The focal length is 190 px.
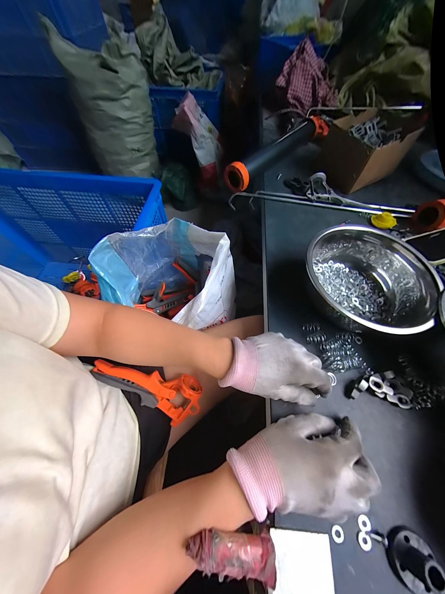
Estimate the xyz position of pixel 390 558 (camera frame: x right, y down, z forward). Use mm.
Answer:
(167, 260, 188)

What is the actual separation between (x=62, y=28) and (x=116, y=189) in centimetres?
102.7

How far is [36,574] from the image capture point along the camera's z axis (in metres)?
0.148

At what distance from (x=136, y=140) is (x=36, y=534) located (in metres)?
1.463

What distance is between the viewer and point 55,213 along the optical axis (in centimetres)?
75.7

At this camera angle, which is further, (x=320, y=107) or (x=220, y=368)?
(x=320, y=107)

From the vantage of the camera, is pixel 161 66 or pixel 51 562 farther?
pixel 161 66

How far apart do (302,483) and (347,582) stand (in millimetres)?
111

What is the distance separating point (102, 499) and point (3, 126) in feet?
7.081

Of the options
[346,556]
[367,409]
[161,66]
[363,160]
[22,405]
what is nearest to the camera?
[22,405]

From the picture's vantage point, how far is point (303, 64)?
26.31 inches

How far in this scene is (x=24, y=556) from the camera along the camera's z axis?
0.465ft

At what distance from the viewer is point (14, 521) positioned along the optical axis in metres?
0.140

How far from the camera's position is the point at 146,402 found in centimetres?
32.8

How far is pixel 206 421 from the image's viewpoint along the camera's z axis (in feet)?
1.253

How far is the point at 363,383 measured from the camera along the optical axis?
252 mm

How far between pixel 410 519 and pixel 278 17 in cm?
176.9

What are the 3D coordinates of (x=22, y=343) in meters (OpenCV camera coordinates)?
(-0.188, 0.044, 0.178)

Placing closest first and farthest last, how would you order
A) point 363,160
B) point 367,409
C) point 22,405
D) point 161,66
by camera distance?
point 22,405, point 367,409, point 363,160, point 161,66

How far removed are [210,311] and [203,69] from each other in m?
1.822

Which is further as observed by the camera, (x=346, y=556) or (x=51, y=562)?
(x=346, y=556)

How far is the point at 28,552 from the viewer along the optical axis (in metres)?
0.144

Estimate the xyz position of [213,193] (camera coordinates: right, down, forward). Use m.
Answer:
(-0.061, -0.716, 1.307)
